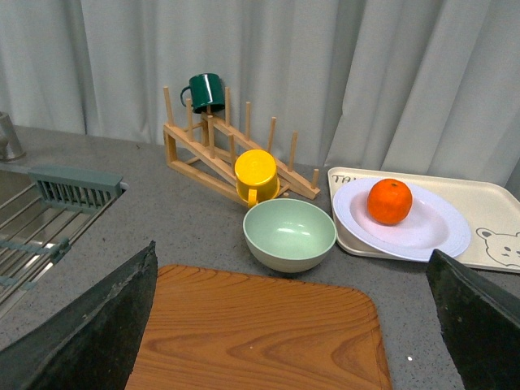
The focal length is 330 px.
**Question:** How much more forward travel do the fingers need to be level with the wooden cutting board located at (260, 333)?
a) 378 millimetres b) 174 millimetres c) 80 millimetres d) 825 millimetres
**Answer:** b

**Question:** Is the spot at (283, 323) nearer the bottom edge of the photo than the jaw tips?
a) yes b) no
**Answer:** a

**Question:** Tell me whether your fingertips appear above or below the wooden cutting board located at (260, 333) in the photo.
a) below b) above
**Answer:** b

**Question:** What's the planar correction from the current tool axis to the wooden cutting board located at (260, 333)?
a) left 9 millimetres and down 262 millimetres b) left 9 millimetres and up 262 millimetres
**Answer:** a

